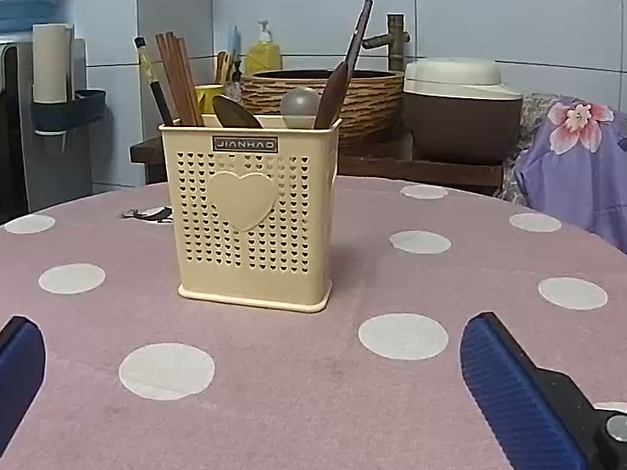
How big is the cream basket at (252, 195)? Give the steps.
Real size ≈ 13.4 cm
Edge pixels: (172, 207), (331, 216)
Size in pixels = √((331 - 172)² + (216 - 207)²) = 159 px
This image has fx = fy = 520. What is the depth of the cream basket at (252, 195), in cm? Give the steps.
Depth = focal length × real size / size in pixels = 520 × 13.4 / 159 = 43.8 cm
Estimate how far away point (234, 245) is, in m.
0.434
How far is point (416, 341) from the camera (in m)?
0.374
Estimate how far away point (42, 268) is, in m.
0.518
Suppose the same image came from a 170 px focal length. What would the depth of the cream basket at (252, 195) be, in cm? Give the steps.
Depth = focal length × real size / size in pixels = 170 × 13.4 / 159 = 14.3 cm
